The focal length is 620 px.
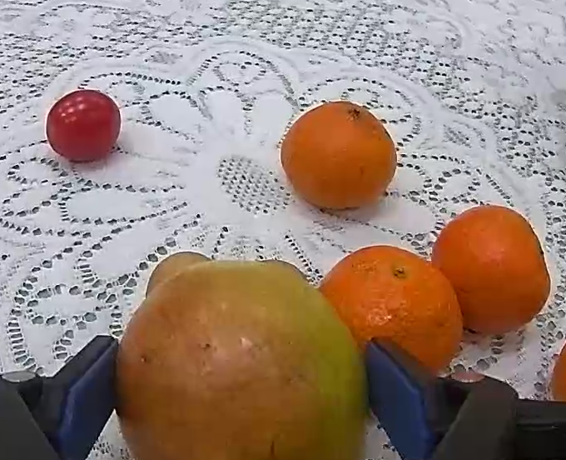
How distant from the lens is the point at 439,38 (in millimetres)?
394

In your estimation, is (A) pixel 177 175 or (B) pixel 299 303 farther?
(A) pixel 177 175

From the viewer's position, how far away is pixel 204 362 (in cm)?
11.6

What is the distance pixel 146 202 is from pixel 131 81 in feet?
0.309

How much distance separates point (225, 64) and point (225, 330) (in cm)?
24.5

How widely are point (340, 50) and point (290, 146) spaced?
143 millimetres

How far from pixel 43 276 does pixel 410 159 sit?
17.5cm

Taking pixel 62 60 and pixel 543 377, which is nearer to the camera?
pixel 543 377

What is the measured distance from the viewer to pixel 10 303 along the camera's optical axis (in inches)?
8.08

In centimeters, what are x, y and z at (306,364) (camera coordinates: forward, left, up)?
(11.8, -0.5, -2.6)

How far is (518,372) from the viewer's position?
21.0 cm

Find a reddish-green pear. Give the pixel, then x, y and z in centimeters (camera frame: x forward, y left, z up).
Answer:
[238,397], at (11.3, 0.8, -3.1)

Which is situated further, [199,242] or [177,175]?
[177,175]

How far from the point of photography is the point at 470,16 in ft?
1.410

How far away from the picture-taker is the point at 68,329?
0.202 meters

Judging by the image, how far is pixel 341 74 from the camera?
34.4 centimetres

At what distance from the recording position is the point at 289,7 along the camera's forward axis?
40.2 centimetres

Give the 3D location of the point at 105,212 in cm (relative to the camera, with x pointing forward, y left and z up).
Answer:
(24.4, 7.2, 0.7)
